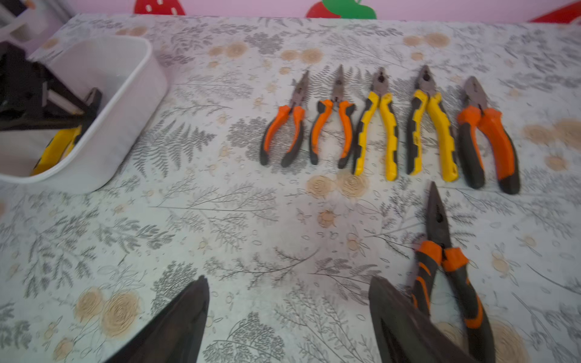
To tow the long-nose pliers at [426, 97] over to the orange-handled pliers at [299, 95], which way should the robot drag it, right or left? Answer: Left.
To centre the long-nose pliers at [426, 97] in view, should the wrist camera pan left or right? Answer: Right.
